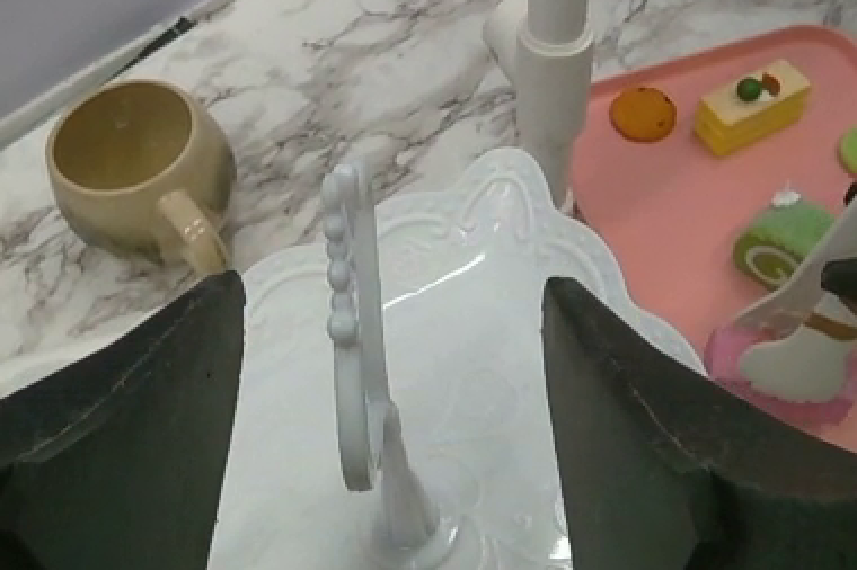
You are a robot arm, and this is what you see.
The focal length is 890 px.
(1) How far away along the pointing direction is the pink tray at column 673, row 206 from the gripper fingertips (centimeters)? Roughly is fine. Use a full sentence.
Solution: In the gripper's forward direction, the gap from the tips to the pink tray at column 673, row 206 measures 25 cm.
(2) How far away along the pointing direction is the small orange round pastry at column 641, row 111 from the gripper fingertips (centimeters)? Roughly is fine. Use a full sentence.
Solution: In the gripper's forward direction, the gap from the tips to the small orange round pastry at column 641, row 111 measures 32 cm.
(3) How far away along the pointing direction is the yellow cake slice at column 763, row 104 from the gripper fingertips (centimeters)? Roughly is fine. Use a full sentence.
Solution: In the gripper's forward direction, the gap from the tips to the yellow cake slice at column 763, row 104 measures 29 cm.
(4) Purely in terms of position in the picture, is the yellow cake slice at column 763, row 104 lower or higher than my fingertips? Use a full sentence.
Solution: The yellow cake slice at column 763, row 104 is higher in the picture.
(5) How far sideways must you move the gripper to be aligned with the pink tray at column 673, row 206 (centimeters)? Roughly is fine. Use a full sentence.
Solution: The TCP must translate sideways to align with the pink tray at column 673, row 206, by 15 cm to the right.
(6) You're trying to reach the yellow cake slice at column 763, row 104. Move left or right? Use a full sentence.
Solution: The yellow cake slice at column 763, row 104 is positioned to the gripper's right.
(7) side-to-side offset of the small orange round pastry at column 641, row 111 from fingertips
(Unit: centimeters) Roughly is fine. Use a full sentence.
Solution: The TCP must translate sideways to align with the small orange round pastry at column 641, row 111, by 14 cm to the right.
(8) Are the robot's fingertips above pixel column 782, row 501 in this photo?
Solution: Yes.
